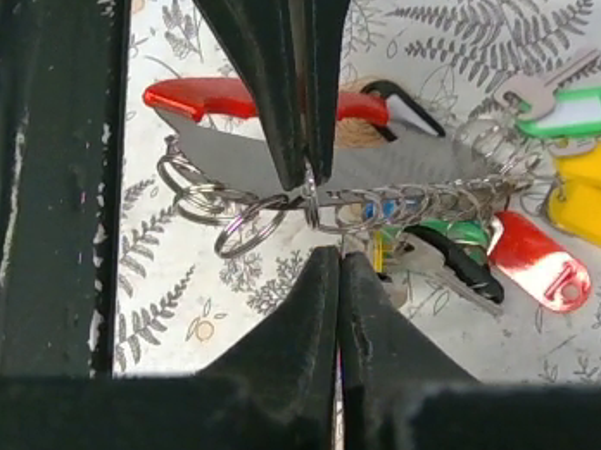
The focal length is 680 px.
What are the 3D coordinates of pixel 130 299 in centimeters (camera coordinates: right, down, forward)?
(-7.0, 3.0, 28.7)

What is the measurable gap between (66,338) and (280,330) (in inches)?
8.29

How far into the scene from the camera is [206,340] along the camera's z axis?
276mm

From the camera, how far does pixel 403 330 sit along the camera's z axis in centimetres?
9.8

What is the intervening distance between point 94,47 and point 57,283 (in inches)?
4.69

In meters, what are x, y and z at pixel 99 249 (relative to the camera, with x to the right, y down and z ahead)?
(-0.086, 0.010, 0.297)

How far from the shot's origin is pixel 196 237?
292 millimetres

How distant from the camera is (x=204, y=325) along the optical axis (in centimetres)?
27.8

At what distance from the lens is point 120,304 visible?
287 millimetres

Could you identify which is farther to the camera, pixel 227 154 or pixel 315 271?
pixel 227 154

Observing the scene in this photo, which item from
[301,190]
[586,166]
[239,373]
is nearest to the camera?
[239,373]

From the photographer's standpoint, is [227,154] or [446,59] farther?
[446,59]

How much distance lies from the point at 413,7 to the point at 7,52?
20.2cm

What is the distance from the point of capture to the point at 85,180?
0.309 metres

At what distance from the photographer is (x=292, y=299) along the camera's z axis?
11.3 cm

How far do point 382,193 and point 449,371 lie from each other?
12.4 centimetres

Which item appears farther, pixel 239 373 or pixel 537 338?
pixel 537 338

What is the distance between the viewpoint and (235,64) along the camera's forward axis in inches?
7.03

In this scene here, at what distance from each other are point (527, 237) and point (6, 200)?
8.95 inches

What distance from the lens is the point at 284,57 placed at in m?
0.151

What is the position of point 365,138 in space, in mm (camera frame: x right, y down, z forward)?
(22, -30, 232)

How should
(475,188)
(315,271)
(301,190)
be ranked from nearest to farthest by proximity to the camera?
(315,271)
(301,190)
(475,188)

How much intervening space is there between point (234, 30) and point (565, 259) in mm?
149
